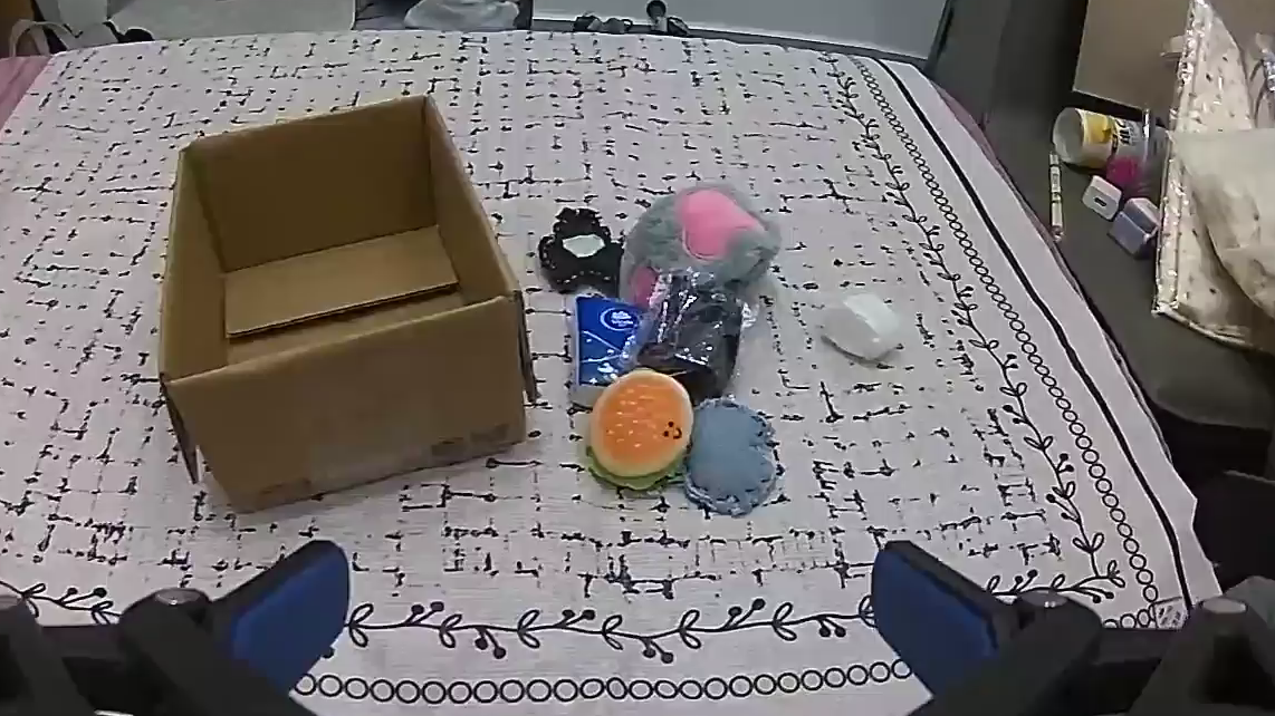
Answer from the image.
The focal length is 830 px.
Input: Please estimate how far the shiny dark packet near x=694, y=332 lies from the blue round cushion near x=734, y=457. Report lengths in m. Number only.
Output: 0.070
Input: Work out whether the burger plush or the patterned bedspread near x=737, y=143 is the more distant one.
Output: patterned bedspread
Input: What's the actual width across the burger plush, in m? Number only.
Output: 0.050
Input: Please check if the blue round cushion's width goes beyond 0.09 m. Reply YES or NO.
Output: NO
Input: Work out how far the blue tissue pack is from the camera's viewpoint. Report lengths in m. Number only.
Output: 0.450
